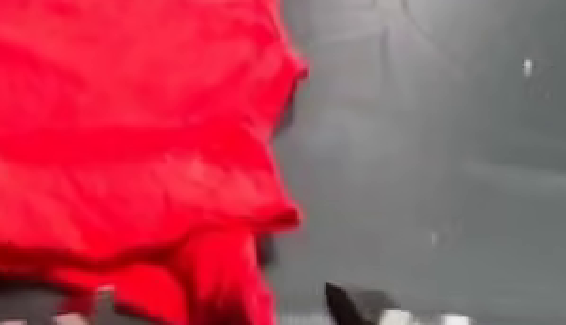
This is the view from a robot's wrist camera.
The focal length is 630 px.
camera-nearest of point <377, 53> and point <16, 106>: point <16, 106>
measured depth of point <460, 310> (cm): 30.5
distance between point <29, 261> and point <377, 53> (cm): 30.4
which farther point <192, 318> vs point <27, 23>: point <27, 23>
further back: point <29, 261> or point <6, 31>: point <6, 31>
